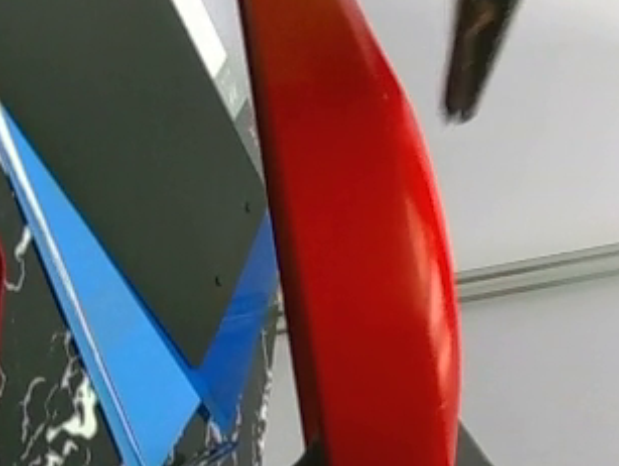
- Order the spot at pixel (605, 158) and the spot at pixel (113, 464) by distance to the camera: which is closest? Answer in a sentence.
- In the comparison between the spot at pixel (605, 158) and the spot at pixel (113, 464), the closer to the camera is the spot at pixel (113, 464).
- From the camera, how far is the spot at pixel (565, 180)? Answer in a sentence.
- The spot at pixel (565, 180) appears at a camera distance of 76 centimeters.
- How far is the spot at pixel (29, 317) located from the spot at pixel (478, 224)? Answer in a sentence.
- The 3D distance between the spot at pixel (29, 317) and the spot at pixel (478, 224) comes to 49 centimeters.
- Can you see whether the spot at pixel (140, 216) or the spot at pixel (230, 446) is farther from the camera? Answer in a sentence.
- Out of the spot at pixel (140, 216) and the spot at pixel (230, 446), the one further from the camera is the spot at pixel (230, 446).
